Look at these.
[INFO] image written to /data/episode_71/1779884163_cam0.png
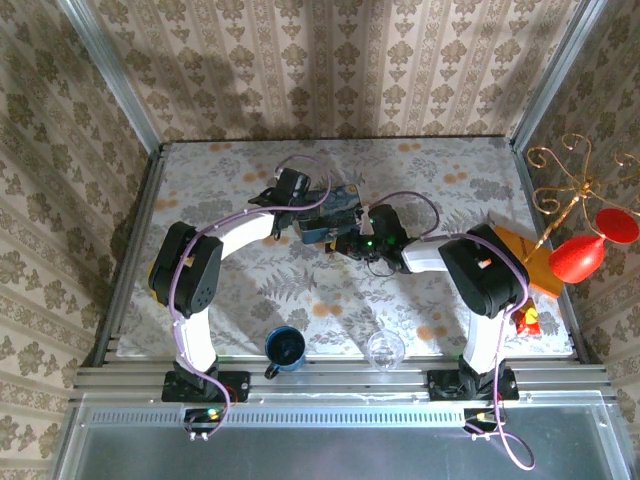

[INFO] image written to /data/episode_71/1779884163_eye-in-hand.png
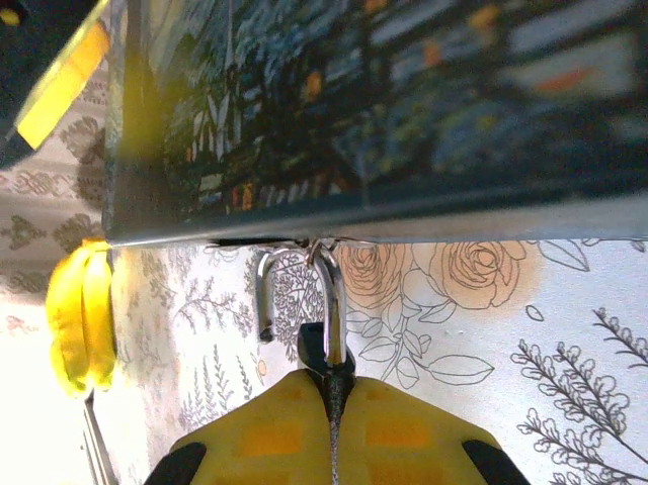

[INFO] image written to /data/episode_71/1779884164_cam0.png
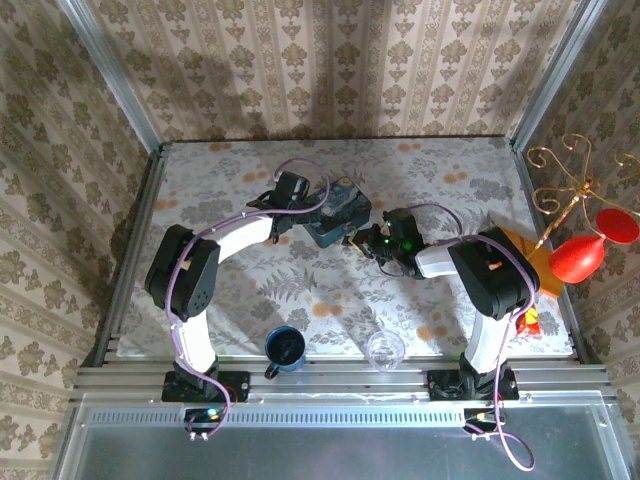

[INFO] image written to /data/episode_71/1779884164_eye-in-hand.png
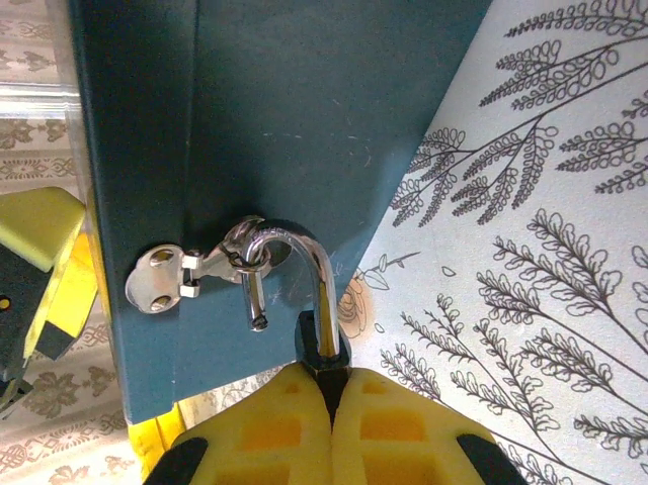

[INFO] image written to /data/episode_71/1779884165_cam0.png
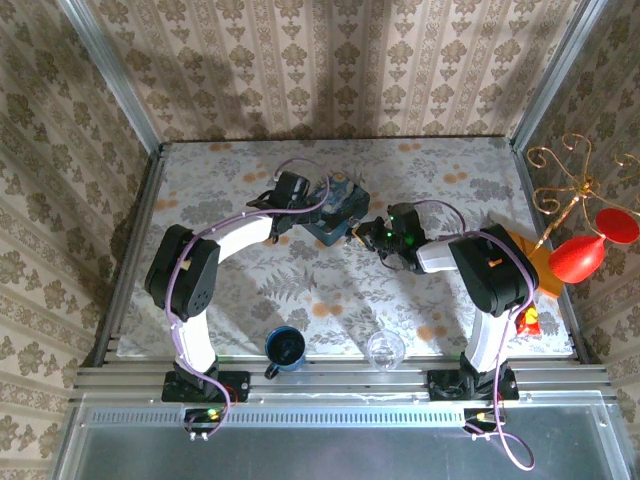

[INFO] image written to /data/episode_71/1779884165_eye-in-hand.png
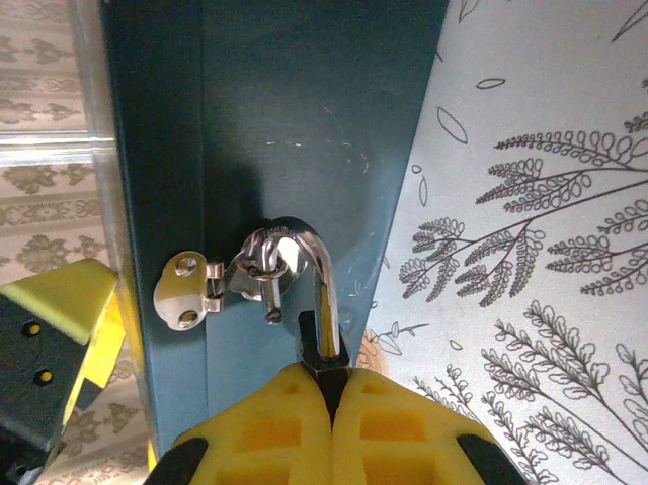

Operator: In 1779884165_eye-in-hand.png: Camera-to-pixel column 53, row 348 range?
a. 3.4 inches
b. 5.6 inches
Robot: b.
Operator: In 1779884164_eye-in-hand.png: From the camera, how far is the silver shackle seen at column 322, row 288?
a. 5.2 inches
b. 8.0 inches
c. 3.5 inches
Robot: c.
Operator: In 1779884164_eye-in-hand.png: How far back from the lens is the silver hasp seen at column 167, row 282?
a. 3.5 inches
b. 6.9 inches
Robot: a.
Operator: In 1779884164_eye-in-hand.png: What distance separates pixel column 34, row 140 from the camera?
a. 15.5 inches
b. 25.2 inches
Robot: b.
